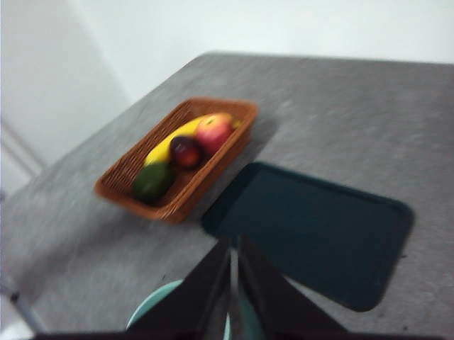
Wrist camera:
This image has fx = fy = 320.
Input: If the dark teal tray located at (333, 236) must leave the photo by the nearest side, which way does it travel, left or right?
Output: Right
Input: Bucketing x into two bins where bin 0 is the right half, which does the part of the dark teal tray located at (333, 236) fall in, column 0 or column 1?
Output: Column 0
